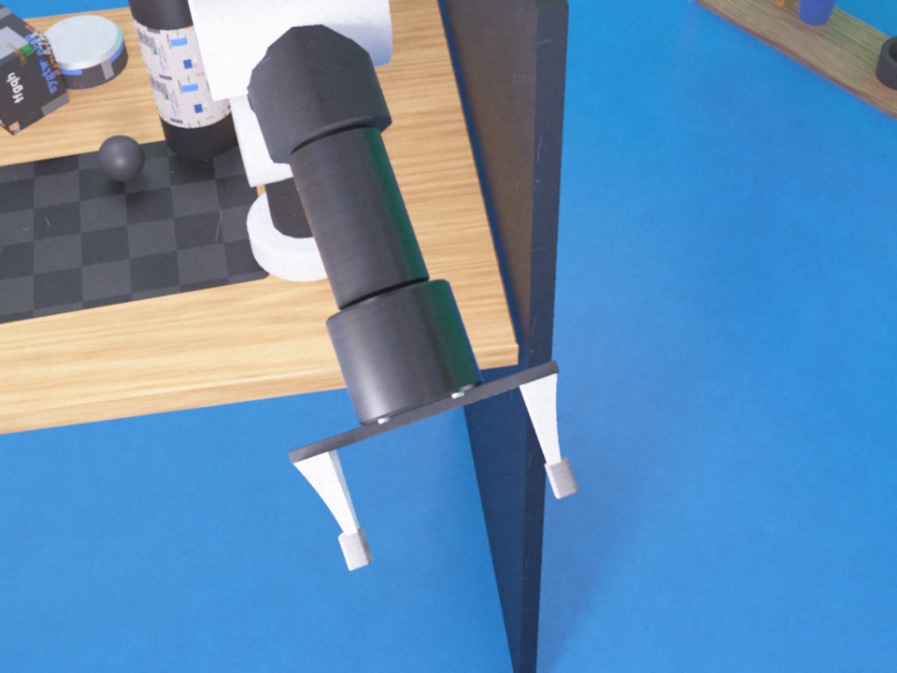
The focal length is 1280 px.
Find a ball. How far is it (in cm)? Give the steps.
Pixel: (121, 158)
Endpoints: (104, 141), (137, 174)
Span in pixels = sqrt((137 - 104)**2 + (174 - 141)**2) = 47 px
Actual span ~ 4.2 cm
Depth = focal length * actual span / span in pixels = 1280 * 4.2 / 47 = 114.4 cm
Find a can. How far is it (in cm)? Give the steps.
Pixel: (88, 51)
Endpoints: (57, 63), (122, 37)
Span in pixels = sqrt((122 - 57)**2 + (63 - 37)**2) = 70 px
Actual span ~ 6.9 cm
Depth = focal length * actual span / span in pixels = 1280 * 6.9 / 70 = 126.2 cm
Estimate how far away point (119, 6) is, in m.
2.55
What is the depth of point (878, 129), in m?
2.25
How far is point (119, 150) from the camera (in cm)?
117.5
